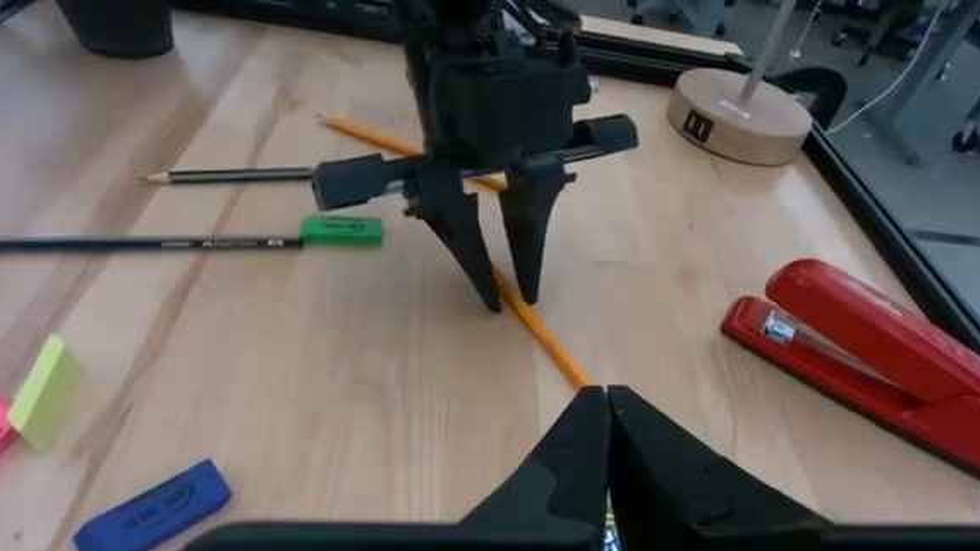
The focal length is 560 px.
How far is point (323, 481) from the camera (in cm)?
24.4
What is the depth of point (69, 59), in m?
0.434
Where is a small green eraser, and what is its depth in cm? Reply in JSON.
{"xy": [342, 229], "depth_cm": 34.9}
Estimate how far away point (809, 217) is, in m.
0.481
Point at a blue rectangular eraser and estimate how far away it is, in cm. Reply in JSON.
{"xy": [151, 512], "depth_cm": 21.6}
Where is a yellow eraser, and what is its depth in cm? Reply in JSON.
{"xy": [45, 381], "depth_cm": 23.5}
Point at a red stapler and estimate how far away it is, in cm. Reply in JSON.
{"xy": [889, 369], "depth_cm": 30.7}
